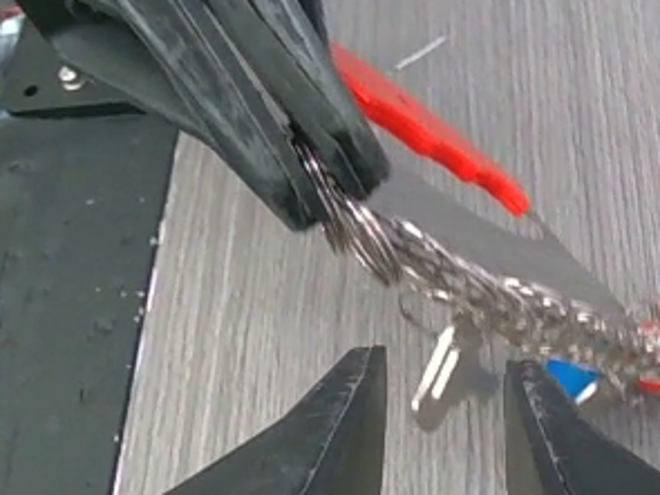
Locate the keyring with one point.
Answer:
(500, 303)

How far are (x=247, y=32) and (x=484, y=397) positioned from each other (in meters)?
0.19

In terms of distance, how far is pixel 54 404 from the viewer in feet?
1.06

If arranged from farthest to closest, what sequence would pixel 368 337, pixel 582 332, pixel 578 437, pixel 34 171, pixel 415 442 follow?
pixel 34 171, pixel 368 337, pixel 415 442, pixel 582 332, pixel 578 437

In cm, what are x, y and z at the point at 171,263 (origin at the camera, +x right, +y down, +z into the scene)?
(-5.8, 0.6, 34.1)

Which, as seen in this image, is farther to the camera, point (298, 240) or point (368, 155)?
point (298, 240)

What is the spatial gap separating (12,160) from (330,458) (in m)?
0.32

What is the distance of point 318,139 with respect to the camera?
0.12 meters

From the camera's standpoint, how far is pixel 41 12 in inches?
6.70

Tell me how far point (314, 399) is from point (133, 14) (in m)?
0.06

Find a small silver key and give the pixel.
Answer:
(439, 375)

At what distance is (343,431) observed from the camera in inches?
4.19

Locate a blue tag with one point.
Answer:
(567, 384)

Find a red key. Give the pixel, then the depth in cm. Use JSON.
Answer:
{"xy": [419, 137], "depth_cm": 19.5}

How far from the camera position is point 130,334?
33.0 cm

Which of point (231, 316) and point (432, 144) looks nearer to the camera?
point (432, 144)

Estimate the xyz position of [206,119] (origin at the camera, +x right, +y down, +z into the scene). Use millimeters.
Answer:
(-16, -17, 122)

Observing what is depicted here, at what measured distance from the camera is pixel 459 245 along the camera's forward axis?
0.14m

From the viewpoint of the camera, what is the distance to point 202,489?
0.298 ft

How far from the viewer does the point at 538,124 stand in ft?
1.07

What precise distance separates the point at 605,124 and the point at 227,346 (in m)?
0.16
